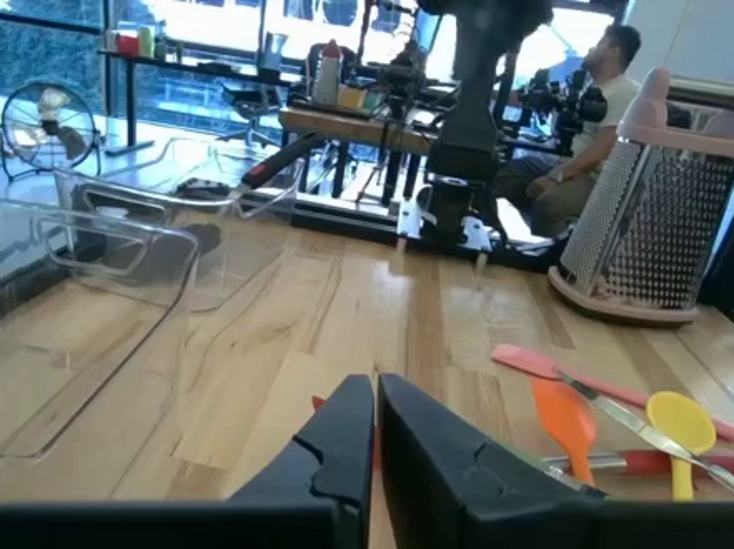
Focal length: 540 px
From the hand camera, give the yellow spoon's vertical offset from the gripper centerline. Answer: 148 mm down.
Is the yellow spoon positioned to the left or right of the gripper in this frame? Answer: Right.
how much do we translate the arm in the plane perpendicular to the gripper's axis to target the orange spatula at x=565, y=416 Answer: 149 mm to the right and 138 mm down.
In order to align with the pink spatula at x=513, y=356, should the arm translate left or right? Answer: Right.
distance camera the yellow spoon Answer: 379 mm.
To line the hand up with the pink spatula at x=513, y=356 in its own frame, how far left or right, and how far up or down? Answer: 159 mm to the right and 157 mm down.
